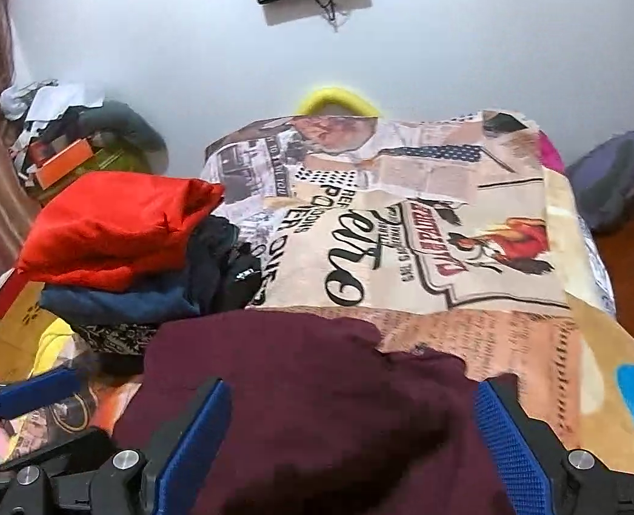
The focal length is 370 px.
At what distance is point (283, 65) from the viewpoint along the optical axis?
138.6 centimetres

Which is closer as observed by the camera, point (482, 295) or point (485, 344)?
point (485, 344)

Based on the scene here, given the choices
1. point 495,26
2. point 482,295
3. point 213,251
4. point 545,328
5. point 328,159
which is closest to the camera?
point 545,328

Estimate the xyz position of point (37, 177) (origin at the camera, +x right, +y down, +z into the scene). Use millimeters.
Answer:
(-1219, -372, 1269)

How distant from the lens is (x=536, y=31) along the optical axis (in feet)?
3.446

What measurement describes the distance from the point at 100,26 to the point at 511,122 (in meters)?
1.803

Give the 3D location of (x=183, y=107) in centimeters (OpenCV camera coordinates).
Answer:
(-63.0, -70.4, 157.3)

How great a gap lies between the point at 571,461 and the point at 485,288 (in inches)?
12.49

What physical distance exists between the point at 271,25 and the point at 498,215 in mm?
1217

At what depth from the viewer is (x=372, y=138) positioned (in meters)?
0.768

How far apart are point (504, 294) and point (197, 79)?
1.581 meters

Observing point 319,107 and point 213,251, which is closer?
point 213,251

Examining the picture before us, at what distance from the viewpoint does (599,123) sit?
1192mm

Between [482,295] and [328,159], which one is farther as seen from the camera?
[328,159]

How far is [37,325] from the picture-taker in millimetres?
721

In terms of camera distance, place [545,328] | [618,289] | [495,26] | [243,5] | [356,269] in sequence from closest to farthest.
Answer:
[545,328] < [356,269] < [618,289] < [495,26] < [243,5]

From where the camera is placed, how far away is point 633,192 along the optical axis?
1023 millimetres

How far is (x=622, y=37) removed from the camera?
3.002 feet

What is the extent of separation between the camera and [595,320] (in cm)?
31.6

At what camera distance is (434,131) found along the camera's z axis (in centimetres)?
71.5

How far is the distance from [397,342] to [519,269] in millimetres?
217

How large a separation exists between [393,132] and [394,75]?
75.4 centimetres

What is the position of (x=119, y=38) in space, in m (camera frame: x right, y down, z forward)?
(-0.951, -1.047, 1.366)
